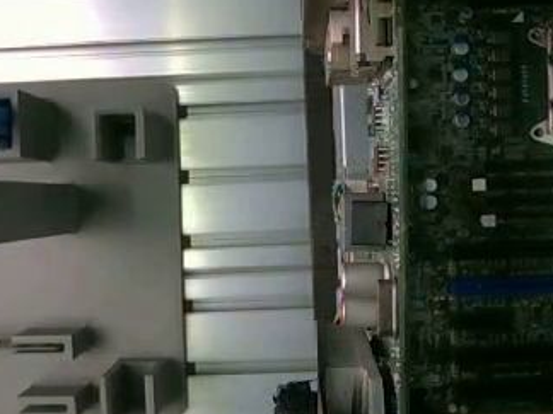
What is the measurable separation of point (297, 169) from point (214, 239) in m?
0.07

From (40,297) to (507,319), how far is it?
0.928 feet

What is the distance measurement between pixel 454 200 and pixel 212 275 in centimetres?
15.3

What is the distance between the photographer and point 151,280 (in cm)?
41.6

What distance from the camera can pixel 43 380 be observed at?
1.374ft

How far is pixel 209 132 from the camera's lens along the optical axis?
0.41 m

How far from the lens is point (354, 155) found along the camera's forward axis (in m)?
0.24

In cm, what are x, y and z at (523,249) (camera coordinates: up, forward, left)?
(-2.5, 38.1, -14.3)

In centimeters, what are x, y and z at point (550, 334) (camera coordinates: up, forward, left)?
(-7.5, 38.3, -16.1)

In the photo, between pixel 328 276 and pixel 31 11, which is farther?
pixel 31 11

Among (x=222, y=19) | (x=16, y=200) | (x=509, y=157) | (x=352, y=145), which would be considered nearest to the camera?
(x=352, y=145)

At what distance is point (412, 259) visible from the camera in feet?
1.27

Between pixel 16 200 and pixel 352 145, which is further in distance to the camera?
pixel 16 200

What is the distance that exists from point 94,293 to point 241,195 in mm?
109

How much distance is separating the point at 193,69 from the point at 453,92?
0.511ft

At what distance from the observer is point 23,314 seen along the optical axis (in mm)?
421

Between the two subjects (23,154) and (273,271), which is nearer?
(23,154)

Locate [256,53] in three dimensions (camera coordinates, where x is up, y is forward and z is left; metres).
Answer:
(0.093, 0.409, 0.011)

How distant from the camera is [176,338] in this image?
416 millimetres

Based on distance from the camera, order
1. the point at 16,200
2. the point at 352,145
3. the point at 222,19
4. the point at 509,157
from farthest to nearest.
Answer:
the point at 222,19, the point at 509,157, the point at 16,200, the point at 352,145

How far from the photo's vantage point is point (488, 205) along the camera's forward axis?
381mm

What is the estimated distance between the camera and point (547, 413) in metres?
0.38

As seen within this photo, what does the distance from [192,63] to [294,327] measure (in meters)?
0.17
